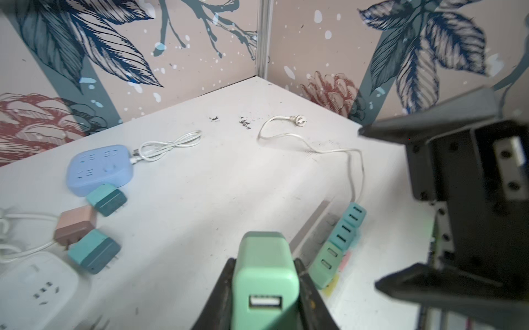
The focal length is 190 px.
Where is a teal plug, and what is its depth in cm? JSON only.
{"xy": [265, 282], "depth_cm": 7.2}
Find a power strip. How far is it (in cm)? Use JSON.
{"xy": [43, 289], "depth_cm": 22.2}
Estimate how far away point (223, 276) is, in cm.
7.9
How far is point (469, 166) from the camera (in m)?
0.141
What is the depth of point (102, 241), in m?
0.268
